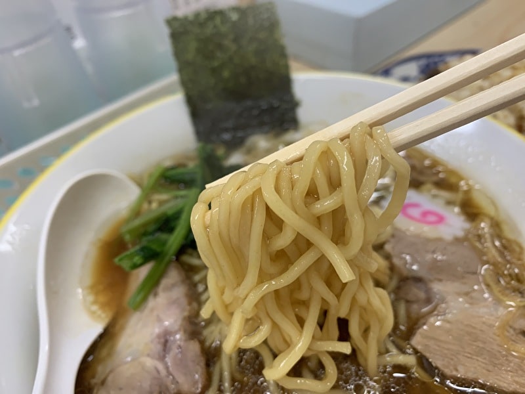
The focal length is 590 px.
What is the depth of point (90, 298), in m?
0.21
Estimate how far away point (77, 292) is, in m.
0.21
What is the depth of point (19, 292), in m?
0.20
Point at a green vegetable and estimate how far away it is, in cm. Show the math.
Location: (166, 218)
Opposite edges: (128, 304), (208, 145)
Size in the image = sqrt((208 - 128)^2 + (304 - 145)^2) = 178 px
Actual size ≈ 7.0 cm
Distance = focal length * actual size / size in the image = 590 * 7.0 / 178 = 23.2 cm
